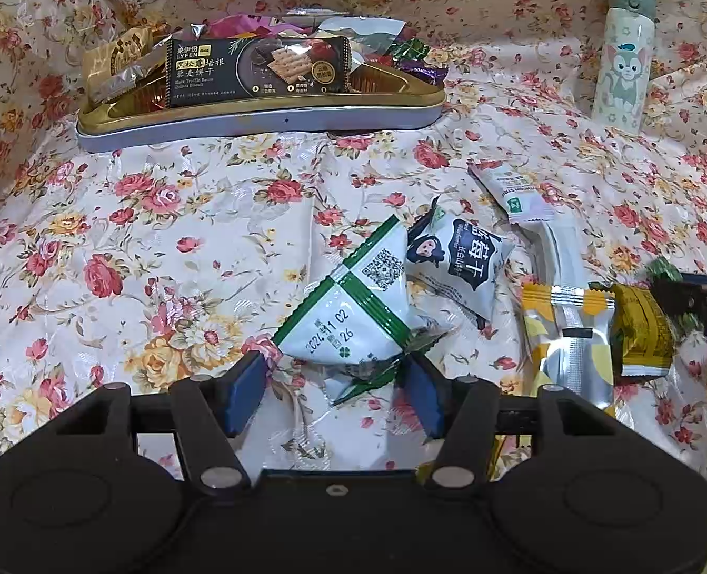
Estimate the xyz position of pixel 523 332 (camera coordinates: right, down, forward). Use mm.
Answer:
(84, 23, 181)

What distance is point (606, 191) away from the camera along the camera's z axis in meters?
0.27

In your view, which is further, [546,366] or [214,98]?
[214,98]

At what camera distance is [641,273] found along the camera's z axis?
21.8cm

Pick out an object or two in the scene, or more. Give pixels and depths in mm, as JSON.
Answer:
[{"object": "white-and-black packet", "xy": [461, 258], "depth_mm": 178}, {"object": "white stick sachet", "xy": [514, 189], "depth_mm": 229}, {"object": "mustard-yellow packet", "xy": [642, 328], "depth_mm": 159}, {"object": "white-and-green snack packet", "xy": [355, 306], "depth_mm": 137}, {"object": "yellow-and-silver packet", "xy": [571, 337], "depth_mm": 157}]

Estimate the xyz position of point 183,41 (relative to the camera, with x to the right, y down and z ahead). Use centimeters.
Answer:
(-12.5, -18.2, 23.1)

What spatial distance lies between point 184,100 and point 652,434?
1.183ft

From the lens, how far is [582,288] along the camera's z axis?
175mm

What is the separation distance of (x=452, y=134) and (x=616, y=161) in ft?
0.58

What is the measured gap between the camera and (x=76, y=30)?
0.25 meters

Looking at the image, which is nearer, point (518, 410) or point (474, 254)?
point (518, 410)

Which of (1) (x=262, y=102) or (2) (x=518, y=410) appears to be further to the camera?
(1) (x=262, y=102)

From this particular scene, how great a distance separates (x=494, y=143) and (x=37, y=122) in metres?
0.42

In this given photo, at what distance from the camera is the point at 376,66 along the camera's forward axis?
0.27 metres

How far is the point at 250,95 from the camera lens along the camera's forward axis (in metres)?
0.25

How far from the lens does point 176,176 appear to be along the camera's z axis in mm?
238

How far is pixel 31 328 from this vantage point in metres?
0.16

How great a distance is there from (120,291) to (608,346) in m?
0.24
